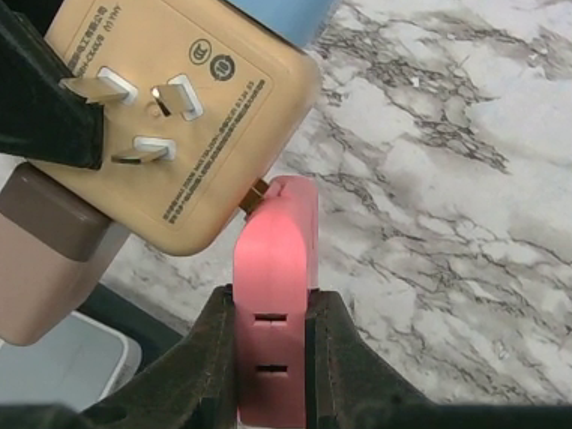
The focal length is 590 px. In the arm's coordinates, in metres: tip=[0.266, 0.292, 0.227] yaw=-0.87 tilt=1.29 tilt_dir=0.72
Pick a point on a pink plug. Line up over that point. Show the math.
Pink plug: at (275, 266)
Going straight down, the gripper lands at: (287, 304)
Error right in the image: about 0.001 m
Error up in the image: about 0.001 m
Image right, in the arm's axes = (cos(yaw), sin(yaw)) = (cos(-0.87), sin(-0.87)) = (0.645, -0.764)
Image up, in the arm's axes = (-sin(yaw), cos(yaw)) = (0.764, 0.645)
Move = error right * image right + error up * image up = 0.001 * (0.645, -0.764) + 0.001 * (0.764, 0.645) = (0.001, 0.000) m
Goal = tip + move = (0.266, 0.292) + (0.001, 0.000) = (0.267, 0.292) m
Distance to move = sqrt(0.001^2 + 0.000^2) = 0.001 m
Already lined up (within 0.02 m)? 0.001 < 0.02, so yes
